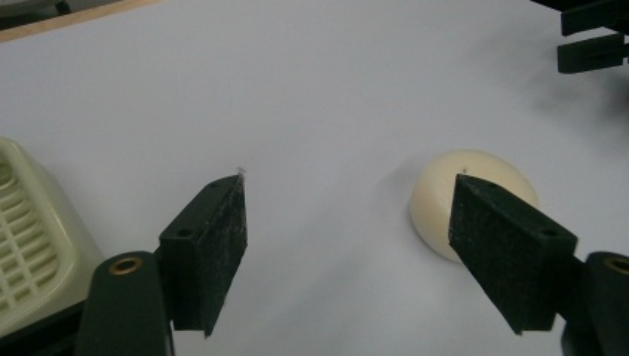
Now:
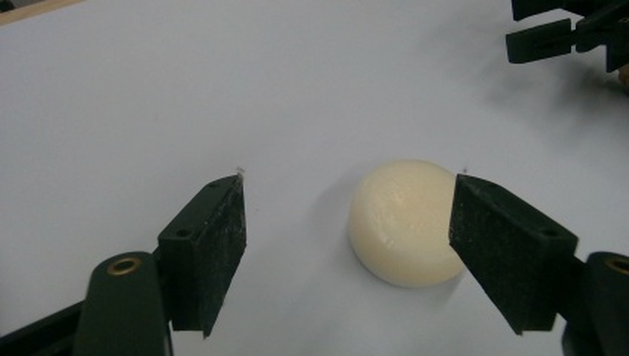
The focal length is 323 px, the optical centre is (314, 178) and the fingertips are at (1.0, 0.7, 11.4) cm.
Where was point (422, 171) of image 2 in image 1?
[482, 159]
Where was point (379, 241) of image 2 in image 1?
[439, 220]
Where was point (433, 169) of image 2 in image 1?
[493, 159]
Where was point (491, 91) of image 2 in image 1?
[540, 99]
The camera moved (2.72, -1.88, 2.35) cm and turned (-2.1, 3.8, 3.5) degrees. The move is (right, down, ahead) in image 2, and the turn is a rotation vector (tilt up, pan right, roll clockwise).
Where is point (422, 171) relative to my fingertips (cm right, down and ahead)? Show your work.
In image 1: (482, 159)
Lens distortion: small
Corrected for the turn = (482, 159) rotated by (2.1, -3.8, -3.5) degrees = (454, 139)
Parallax in x = 454 - 422 = 32 px
Pixels from centre = 454 - 314 = 140 px
Depth = (focal length * move right - pixels from centre * move ahead) / parallax = (323 * 2.72 - 140 * 2.35) / 32 = (878.56 - 329) / 32 = 549.56 / 32 = 17.2 cm
Right of the camera = (x - centre x) * depth / focal length = (422 - 314) * 17.2 / 323 = 5.8 cm
Down from the camera = (y - centre y) * depth / focal length = (171 - 178) * 17.2 / 323 = -0.4 cm
From the fingertips = (right, down, depth) - fingertips = (5.8, -0.4, 17.2) - (1.0, 0.7, 11.4) = (4.8, -1.1, 5.8) cm
Would closing now pinch that exact spot? no
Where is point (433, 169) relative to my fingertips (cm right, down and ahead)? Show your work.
In image 1: (493, 159)
Lens distortion: small
Corrected for the turn = (493, 159) rotated by (2.1, -3.8, -3.5) degrees = (465, 138)
Parallax in x = 465 - 433 = 32 px
Pixels from centre = 465 - 314 = 151 px
Depth = (focal length * move right - pixels from centre * move ahead) / parallax = (323 * 2.72 - 151 * 2.35) / 32 = (878.56 - 354.85) / 32 = 523.71 / 32 = 16.4 cm
Right of the camera = (x - centre x) * depth / focal length = (433 - 314) * 16.4 / 323 = 6.0 cm
Down from the camera = (y - centre y) * depth / focal length = (169 - 178) * 16.4 / 323 = -0.5 cm
From the fingertips = (right, down, depth) - fingertips = (6.0, -0.5, 16.4) - (1.0, 0.7, 11.4) = (5.0, -1.2, 5.0) cm
Would closing now pinch that exact spot? no
